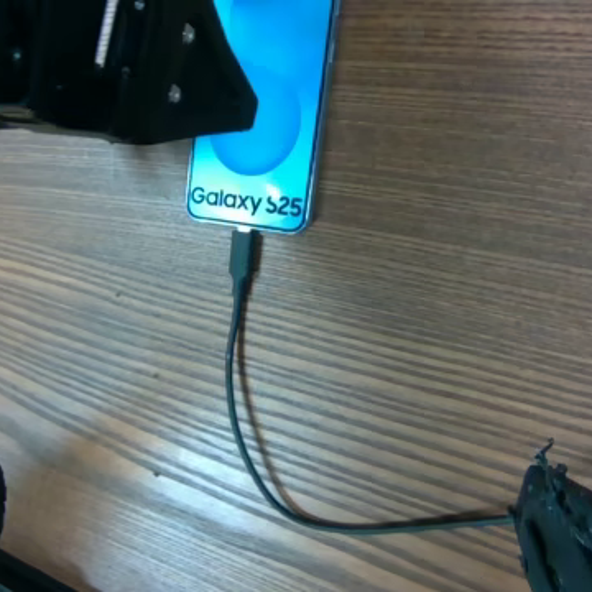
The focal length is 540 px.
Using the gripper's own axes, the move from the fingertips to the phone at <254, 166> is 0.5 cm left, 1.9 cm up and 19.2 cm forward.
